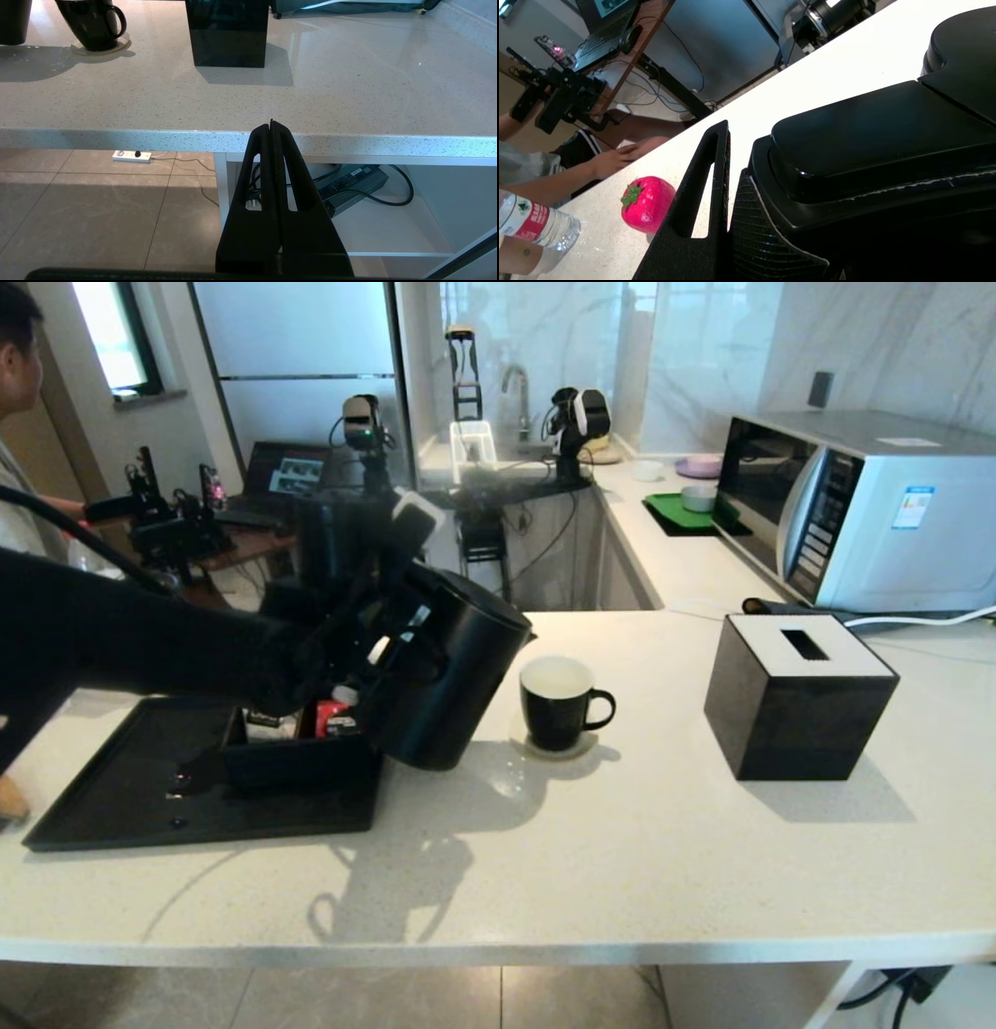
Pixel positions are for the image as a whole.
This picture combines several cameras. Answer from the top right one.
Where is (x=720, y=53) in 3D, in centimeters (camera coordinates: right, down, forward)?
(-14.5, -47.0, 184.8)

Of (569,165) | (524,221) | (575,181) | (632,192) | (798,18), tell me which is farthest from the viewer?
(798,18)

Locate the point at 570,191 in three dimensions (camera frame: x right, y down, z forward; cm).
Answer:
(-50.4, 14.5, 93.8)

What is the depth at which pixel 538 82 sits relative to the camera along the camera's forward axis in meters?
1.285

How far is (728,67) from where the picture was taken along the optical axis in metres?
1.916

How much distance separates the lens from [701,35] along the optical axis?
5.749 feet

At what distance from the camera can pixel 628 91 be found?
1.558 meters

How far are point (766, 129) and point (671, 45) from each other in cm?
148.0

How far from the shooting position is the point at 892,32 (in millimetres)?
395

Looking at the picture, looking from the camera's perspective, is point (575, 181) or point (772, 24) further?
point (772, 24)

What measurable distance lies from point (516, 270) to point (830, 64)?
0.628 metres

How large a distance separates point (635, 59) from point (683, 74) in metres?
0.869

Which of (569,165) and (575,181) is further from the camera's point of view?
(569,165)

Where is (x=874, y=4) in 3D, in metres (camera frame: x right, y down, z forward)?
(0.491, -0.522, 1.317)

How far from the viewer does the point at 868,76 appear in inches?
15.22

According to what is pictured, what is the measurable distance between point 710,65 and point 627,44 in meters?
0.838

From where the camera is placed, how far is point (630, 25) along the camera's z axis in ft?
3.895

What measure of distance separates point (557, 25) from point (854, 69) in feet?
13.589

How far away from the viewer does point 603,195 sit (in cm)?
61.0

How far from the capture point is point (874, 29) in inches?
16.26

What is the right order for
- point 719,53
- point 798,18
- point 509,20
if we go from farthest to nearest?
1. point 509,20
2. point 719,53
3. point 798,18

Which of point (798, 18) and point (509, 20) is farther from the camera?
point (509, 20)

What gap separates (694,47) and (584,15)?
565 mm
